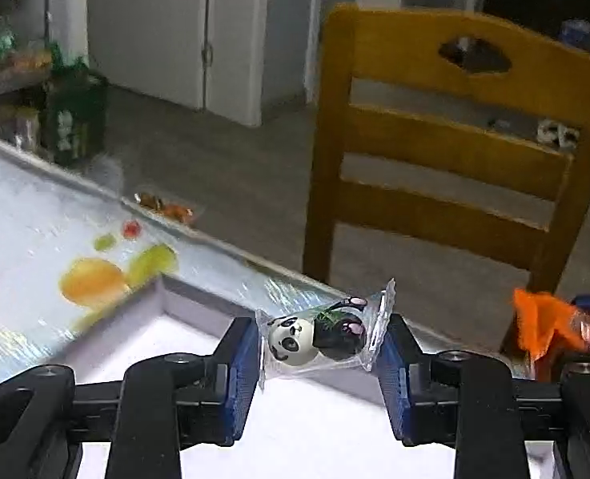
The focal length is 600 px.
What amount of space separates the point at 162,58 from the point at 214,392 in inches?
110.23

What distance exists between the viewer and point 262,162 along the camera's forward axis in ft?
7.701

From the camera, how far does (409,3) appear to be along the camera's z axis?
331.7 cm

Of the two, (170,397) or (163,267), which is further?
(163,267)

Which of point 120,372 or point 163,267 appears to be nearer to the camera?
point 120,372

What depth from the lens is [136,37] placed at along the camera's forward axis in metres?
2.706

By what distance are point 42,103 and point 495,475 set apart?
1.681 m

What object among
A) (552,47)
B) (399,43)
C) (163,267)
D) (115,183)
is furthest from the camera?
(115,183)

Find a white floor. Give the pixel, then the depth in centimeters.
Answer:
(321,451), 35.0 centimeters

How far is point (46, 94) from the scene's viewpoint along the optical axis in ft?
4.938

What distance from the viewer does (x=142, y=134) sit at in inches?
97.20

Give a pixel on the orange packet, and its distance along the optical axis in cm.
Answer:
(544,328), 21.2 cm

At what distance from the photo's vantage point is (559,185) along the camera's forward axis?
0.783 metres

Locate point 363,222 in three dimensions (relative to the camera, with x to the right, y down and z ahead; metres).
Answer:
(0.105, -0.026, 0.913)

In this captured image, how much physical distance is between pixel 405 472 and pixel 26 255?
1.170 feet

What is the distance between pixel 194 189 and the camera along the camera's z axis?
2126 mm

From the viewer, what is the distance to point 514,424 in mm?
81

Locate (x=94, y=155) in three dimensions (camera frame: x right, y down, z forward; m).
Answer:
(-0.611, -0.245, 1.737)

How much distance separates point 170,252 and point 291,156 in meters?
1.950

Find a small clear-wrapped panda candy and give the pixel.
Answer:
[318,336]
